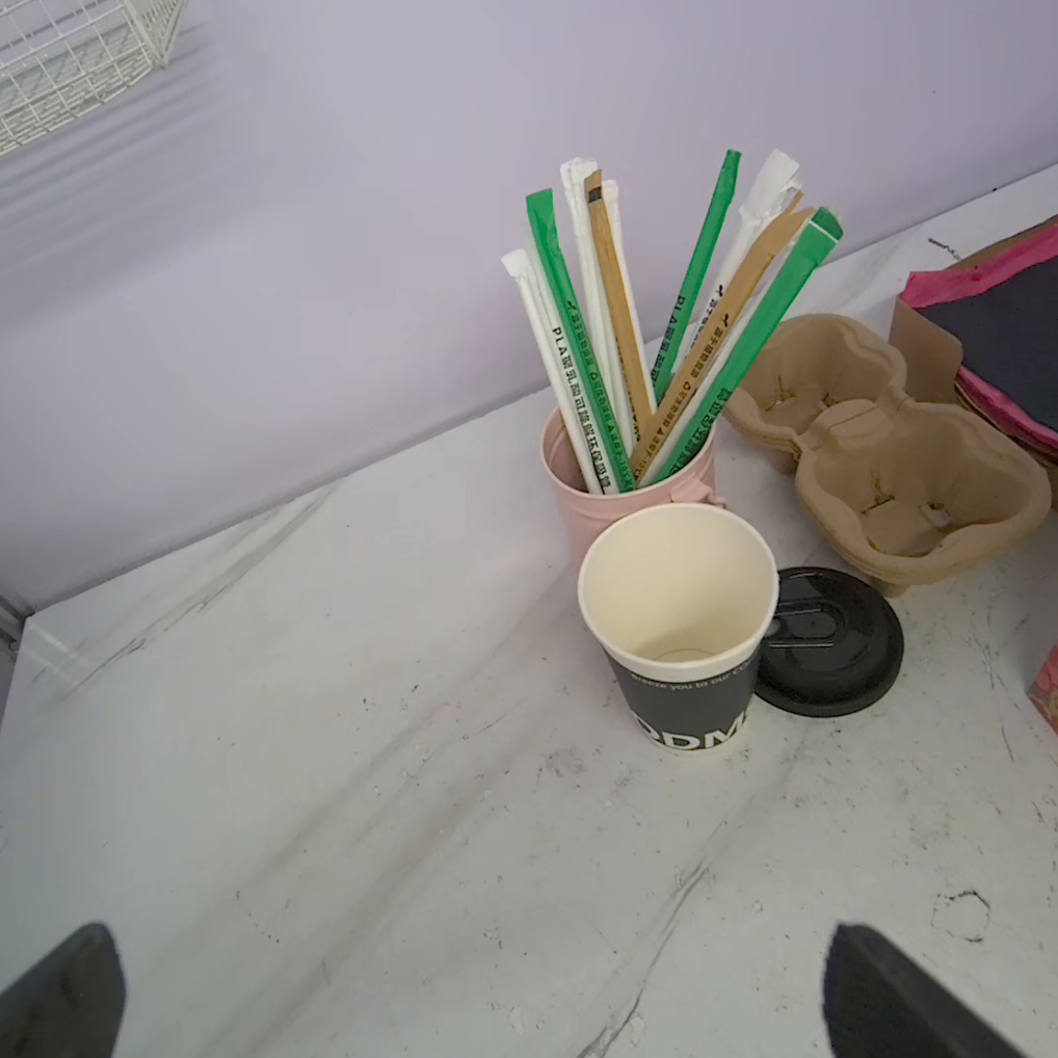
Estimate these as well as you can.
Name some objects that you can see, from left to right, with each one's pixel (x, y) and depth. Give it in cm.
1. pink cup: [585, 514], 37.1 cm
2. white paper cup: [680, 600], 36.4 cm
3. black cup lid: [834, 645], 37.7 cm

